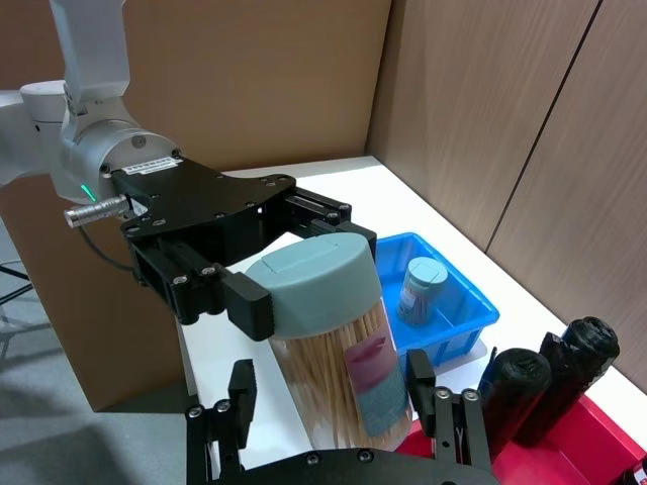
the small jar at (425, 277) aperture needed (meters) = 0.039
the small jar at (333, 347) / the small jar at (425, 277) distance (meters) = 0.364
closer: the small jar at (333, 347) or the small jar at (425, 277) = small jar at (333, 347)
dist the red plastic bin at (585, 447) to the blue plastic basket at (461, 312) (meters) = 0.184
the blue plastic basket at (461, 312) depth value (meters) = 0.510
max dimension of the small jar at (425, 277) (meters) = 0.092
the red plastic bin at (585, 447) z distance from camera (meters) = 0.383
